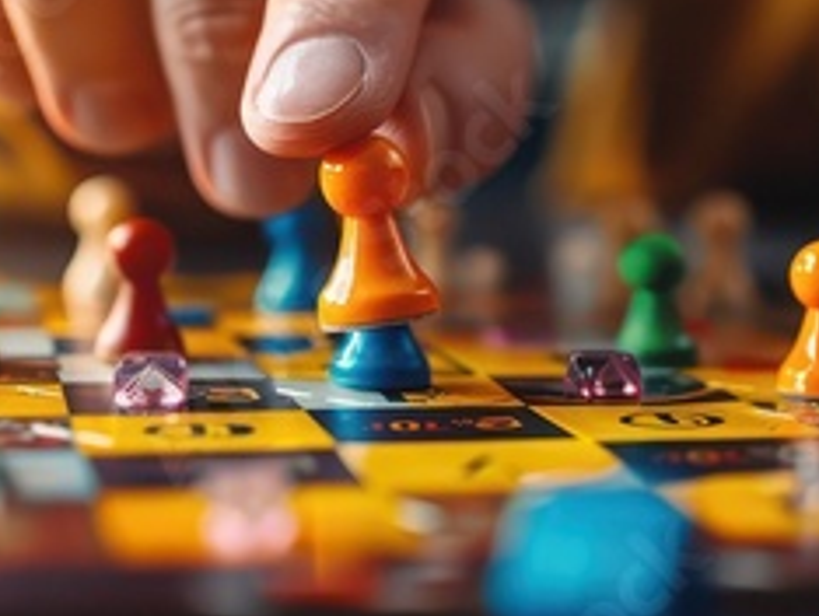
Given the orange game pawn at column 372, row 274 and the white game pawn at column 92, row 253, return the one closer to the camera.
the orange game pawn
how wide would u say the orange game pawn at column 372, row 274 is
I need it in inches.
0.5 inches
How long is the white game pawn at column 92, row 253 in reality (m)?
0.027 meters
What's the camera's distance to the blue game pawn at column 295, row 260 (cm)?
45.4 centimeters
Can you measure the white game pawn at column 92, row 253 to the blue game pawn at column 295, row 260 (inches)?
1.4 inches
